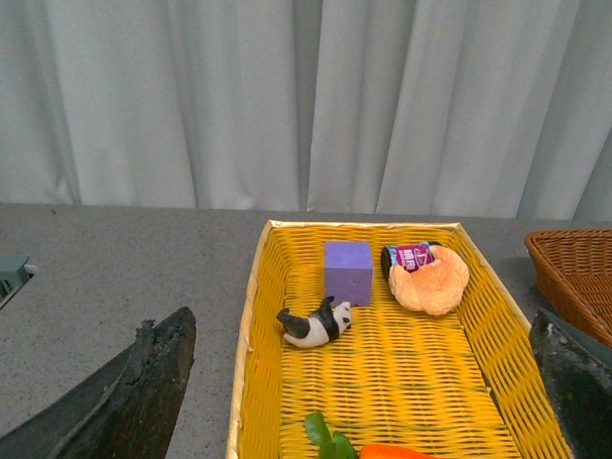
- L/R offset to the yellow basket at (253, 304): left: 8.1 cm
